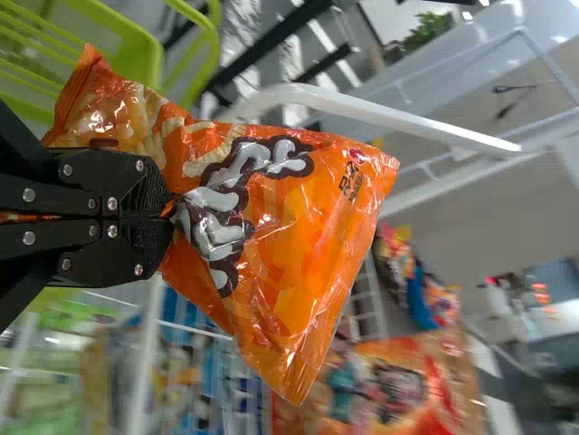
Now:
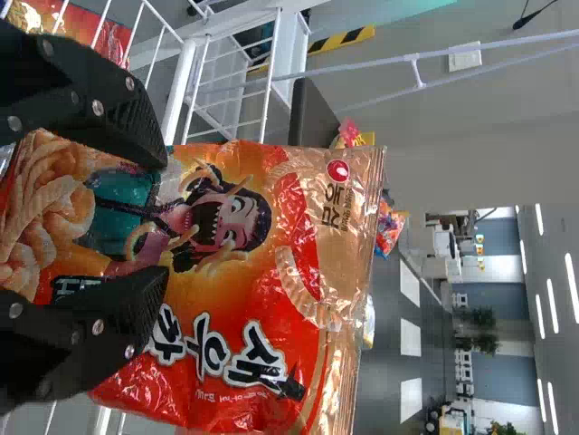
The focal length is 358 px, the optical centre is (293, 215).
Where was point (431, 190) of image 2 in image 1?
[472, 262]
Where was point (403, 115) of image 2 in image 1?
[427, 206]
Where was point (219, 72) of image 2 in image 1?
hidden
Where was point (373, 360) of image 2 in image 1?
out of view
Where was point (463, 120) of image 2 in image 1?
[481, 200]
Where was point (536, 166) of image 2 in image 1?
[562, 221]
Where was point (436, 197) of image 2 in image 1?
[479, 266]
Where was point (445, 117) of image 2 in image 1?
[464, 200]
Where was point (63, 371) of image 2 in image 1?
on the gripper
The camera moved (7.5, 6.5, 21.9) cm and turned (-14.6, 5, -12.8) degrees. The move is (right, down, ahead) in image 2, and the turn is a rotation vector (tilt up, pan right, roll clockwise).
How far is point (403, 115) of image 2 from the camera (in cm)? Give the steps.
In image 1: (427, 206)
Lens distortion: small
With the camera's turn undone = (427, 206) rotated by (14.6, -5, 12.8) degrees = (405, 142)
Parallax in y = 142 − 115 = 27 px
Pixels from centre = 142 − 215 = -73 px
Depth = (focal length × move down − pixels from centre × move ahead) ÷ parallax = (358 × 6.5 − (-73) × 21.9) ÷ 27 = (2327 − (-1598.7)) ÷ 27 = 3925.7 ÷ 27 = 145.4 cm
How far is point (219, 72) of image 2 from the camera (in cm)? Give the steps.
In image 1: hidden, so can't triangulate
Estimated depth ≈ 176.0 cm
